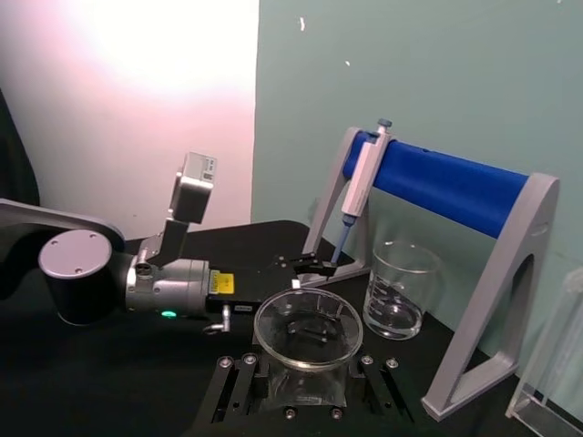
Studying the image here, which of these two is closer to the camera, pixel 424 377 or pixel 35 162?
pixel 424 377

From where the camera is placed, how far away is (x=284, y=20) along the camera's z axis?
2.810ft

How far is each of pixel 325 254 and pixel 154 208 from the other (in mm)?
553

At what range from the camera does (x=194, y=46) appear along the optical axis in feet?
3.006

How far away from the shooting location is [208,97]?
0.981 m

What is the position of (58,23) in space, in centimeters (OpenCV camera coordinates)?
(-50.4, -42.8, 77.7)

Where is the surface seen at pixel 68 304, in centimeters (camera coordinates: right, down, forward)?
(-19.8, 7.7, 32.0)

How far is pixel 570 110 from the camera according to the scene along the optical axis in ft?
1.263

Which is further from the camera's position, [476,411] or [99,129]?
[99,129]

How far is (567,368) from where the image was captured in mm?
411

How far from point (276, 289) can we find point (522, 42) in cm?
40.6

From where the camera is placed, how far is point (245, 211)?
1.172 metres

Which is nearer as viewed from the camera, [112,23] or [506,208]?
[506,208]

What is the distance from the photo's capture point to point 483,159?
47.8cm

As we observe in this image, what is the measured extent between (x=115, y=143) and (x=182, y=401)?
2.431ft

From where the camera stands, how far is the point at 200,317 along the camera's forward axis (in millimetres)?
373

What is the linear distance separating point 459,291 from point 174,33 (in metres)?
0.860

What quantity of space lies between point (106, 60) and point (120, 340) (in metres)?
0.690

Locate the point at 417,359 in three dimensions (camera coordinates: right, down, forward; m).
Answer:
(0.173, 0.190, 0.481)

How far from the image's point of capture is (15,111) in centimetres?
80.5

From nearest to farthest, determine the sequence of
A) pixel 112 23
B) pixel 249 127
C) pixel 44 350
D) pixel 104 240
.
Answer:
pixel 104 240 < pixel 44 350 < pixel 112 23 < pixel 249 127

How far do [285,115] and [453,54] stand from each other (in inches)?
18.82

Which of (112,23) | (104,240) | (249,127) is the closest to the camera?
(104,240)
